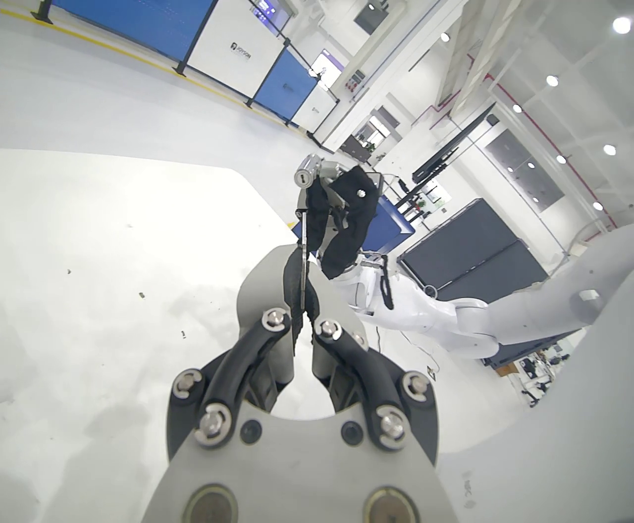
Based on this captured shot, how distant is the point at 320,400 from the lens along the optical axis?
0.42m

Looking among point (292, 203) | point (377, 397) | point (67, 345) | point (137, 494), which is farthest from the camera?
point (292, 203)

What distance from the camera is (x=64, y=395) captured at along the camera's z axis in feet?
0.69

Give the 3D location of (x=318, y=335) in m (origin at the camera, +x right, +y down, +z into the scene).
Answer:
(0.006, 0.025, 0.086)

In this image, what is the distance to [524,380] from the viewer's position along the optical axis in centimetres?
447.4

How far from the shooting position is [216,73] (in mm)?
3120

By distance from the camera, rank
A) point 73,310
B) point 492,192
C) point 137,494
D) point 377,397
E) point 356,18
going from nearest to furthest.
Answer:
point 377,397, point 137,494, point 73,310, point 356,18, point 492,192

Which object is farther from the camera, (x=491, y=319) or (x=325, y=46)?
(x=325, y=46)

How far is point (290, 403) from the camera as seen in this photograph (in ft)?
1.25

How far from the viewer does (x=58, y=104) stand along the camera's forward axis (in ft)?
4.06

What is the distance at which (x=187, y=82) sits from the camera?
2795 mm

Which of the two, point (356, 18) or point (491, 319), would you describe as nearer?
point (491, 319)

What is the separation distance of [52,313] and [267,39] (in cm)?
435.7

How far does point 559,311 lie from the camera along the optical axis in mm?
347

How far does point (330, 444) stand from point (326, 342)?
0.105 ft

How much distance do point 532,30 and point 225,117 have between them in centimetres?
481.9

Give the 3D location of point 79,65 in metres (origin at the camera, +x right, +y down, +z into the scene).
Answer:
(-1.680, -1.500, 1.563)

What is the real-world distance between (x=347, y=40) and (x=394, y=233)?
5.60 meters

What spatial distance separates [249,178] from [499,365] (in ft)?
16.10

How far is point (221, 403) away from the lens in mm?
63

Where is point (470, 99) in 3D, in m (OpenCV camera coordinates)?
(3.955, -3.909, 5.267)

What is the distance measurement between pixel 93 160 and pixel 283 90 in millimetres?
4739

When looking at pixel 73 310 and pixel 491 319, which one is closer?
pixel 73 310
